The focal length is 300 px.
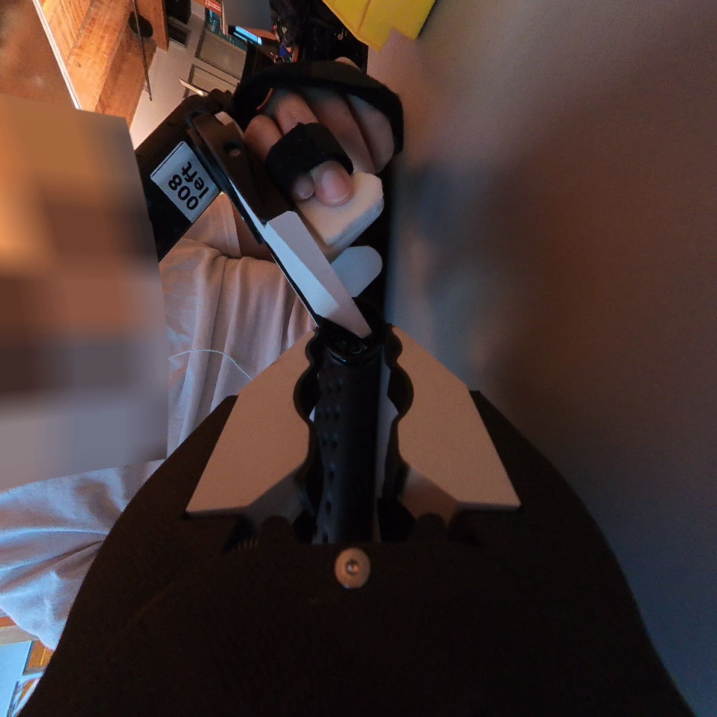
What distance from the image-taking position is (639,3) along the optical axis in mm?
105

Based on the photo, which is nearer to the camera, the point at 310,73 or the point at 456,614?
the point at 456,614

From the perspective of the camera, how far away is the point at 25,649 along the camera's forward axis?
2.897 m

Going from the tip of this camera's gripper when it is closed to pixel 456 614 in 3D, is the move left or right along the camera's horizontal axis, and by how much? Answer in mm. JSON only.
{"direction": "right", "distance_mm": 16}

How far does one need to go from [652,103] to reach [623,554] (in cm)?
13.8

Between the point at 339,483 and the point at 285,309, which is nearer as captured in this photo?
the point at 339,483

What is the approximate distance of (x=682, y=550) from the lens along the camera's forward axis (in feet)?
0.242

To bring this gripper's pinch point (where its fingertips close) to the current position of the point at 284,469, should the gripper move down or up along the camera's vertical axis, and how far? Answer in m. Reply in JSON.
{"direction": "down", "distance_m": 0.039}

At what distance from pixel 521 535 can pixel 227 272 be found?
0.372 meters

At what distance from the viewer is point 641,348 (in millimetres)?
88

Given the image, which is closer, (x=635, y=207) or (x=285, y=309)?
(x=635, y=207)

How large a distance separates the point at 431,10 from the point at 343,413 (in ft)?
1.132

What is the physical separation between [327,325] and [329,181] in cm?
6.4

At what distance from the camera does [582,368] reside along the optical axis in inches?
4.00

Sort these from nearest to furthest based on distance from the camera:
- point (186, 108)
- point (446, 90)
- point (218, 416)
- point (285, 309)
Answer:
point (218, 416), point (186, 108), point (446, 90), point (285, 309)

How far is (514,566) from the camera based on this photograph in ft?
0.176

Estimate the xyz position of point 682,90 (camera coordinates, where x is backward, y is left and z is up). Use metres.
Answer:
(-0.090, -0.097, 0.080)

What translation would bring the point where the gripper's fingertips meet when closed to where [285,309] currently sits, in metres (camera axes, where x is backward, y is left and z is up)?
(-0.194, 0.083, 0.044)

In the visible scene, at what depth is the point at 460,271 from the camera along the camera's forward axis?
16.6 centimetres

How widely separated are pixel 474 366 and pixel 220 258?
1.098ft

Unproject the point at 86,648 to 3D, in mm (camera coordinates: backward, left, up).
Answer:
(-45, 41, -43)

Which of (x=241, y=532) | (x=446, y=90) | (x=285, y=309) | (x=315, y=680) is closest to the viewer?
(x=315, y=680)

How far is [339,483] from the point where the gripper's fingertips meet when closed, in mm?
115

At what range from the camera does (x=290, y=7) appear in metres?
2.222

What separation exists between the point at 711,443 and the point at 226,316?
0.352 metres

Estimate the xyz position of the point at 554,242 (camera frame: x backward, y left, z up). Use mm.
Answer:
(-118, -77, 46)

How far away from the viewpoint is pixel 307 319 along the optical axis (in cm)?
35.4
